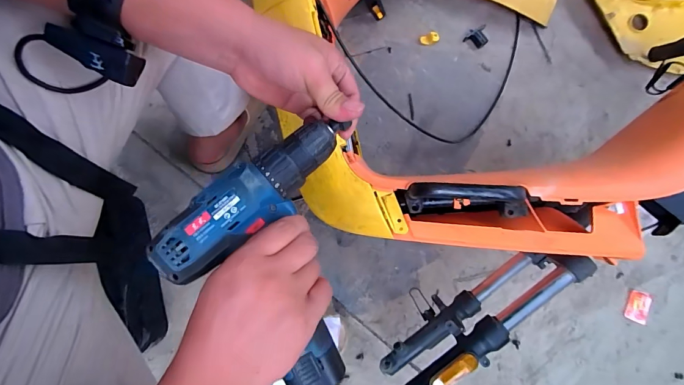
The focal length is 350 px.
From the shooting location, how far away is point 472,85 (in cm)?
79.8

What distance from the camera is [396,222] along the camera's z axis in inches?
18.71

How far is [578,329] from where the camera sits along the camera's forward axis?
27.96 inches

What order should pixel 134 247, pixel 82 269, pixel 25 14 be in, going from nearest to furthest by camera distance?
pixel 25 14 < pixel 82 269 < pixel 134 247

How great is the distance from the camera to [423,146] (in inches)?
30.78

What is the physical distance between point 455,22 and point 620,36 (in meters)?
0.38

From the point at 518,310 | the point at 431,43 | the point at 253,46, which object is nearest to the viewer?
the point at 253,46

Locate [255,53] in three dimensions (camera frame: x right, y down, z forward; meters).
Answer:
(-0.070, -0.112, 0.282)

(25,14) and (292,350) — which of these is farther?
(25,14)

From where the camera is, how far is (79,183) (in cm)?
38.8

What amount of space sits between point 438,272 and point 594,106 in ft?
1.76

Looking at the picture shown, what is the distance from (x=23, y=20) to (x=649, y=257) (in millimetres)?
1062

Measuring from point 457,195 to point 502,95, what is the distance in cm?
50.4

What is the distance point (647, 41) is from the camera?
0.83 m

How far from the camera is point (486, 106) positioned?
0.80 metres

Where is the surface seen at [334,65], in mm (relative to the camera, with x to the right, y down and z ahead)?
(-6, -114, 314)

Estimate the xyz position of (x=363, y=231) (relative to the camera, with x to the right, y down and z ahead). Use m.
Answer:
(0.030, 0.054, 0.486)

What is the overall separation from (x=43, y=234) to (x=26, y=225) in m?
0.02

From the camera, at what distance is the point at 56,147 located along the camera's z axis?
35.3 centimetres

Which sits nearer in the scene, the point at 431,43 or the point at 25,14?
the point at 25,14

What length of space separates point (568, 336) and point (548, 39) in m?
0.67

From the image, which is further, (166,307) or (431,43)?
(431,43)

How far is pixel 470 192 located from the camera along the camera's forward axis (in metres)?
0.41
